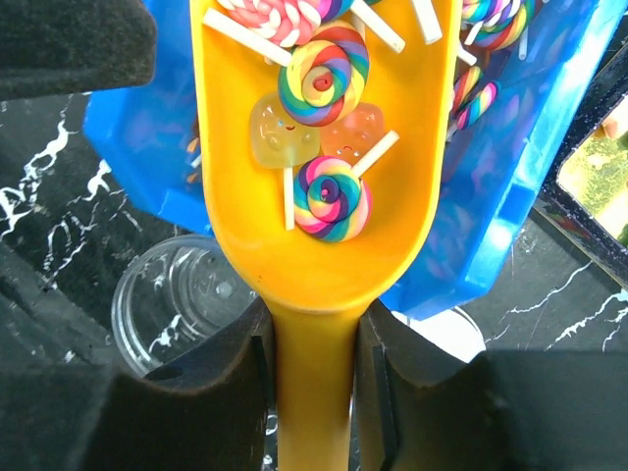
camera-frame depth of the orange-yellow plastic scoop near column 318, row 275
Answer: Approx. 11.8 cm
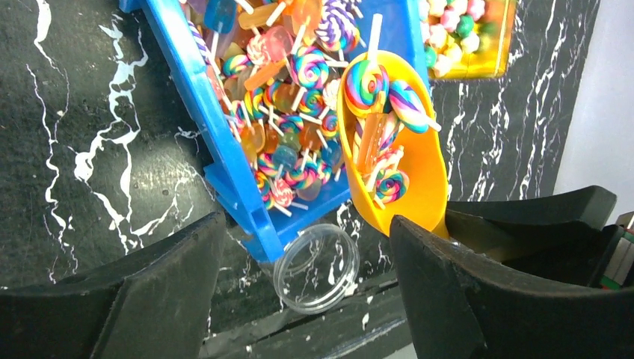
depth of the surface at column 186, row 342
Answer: Approx. 10.6 cm
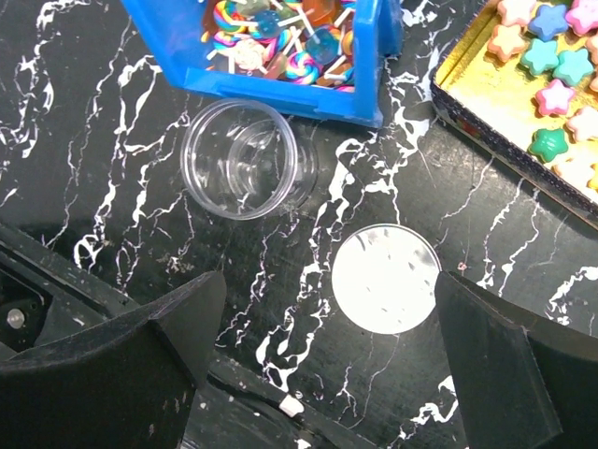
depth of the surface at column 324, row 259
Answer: Approx. 32.7 cm
